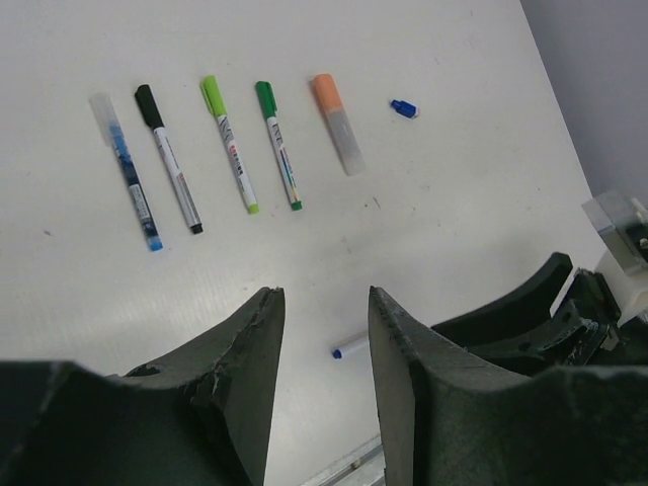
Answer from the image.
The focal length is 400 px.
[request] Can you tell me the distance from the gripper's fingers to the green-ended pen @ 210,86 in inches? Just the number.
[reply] 12.2
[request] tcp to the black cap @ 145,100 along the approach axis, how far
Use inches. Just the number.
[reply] 9.4
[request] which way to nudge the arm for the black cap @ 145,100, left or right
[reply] left
